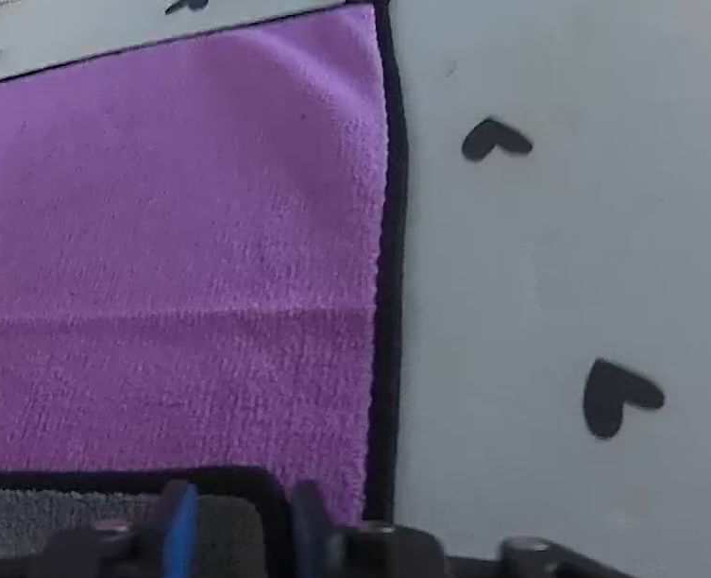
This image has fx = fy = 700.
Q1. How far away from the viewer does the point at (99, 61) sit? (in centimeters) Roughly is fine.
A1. It's 36 cm away.

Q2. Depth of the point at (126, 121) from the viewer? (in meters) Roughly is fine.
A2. Roughly 0.31 m.

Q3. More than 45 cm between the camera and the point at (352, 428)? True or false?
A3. false

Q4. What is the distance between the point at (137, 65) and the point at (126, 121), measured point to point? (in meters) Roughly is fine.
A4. They're about 0.05 m apart.

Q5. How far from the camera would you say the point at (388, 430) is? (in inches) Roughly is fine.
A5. I'd estimate 8 in.

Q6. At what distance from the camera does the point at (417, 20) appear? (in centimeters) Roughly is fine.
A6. It's 33 cm away.

